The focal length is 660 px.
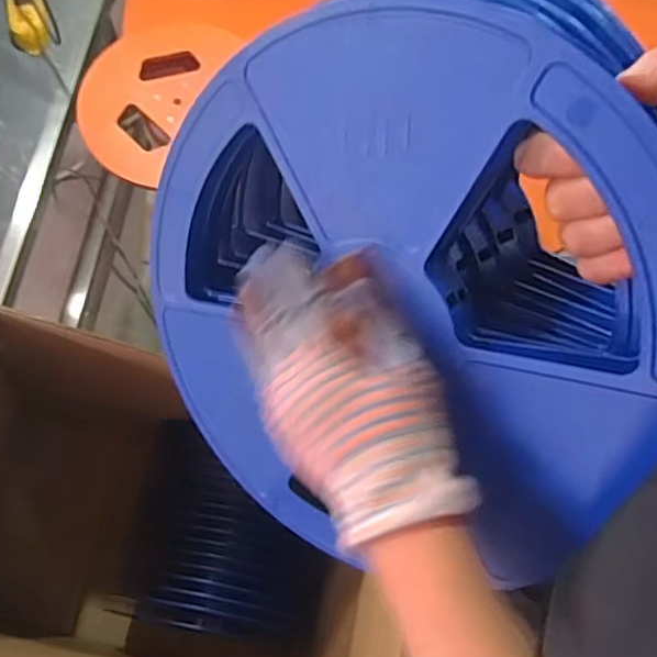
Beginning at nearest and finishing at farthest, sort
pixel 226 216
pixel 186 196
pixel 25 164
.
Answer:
pixel 186 196 < pixel 226 216 < pixel 25 164

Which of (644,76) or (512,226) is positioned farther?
(512,226)

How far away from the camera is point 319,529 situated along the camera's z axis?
440 mm

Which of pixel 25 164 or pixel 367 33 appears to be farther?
pixel 25 164

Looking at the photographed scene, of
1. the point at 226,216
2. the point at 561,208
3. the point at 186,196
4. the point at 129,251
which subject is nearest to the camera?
the point at 561,208

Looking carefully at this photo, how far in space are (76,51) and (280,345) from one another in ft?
2.953

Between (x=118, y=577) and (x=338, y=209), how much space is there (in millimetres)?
941

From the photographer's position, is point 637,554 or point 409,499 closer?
point 637,554

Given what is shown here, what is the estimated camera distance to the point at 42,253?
1350mm

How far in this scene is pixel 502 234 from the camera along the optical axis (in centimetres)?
40.6

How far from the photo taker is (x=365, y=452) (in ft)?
1.054

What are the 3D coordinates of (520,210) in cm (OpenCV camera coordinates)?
(11.3, -6.8, 40.8)

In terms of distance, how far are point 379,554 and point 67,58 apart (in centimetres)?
99.4

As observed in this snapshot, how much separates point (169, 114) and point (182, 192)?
0.557m

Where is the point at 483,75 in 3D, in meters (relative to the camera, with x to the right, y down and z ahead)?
(0.065, -0.106, 0.298)

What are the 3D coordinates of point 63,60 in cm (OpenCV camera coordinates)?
(-41.4, -41.0, 104.5)

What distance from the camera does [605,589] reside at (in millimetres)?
249

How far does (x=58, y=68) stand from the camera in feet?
3.386

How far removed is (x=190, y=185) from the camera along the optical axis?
0.402 m

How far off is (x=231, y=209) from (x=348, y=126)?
0.143 meters

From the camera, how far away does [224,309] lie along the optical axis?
1.378 ft

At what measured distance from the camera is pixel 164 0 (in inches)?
38.95

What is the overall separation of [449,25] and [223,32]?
0.751m
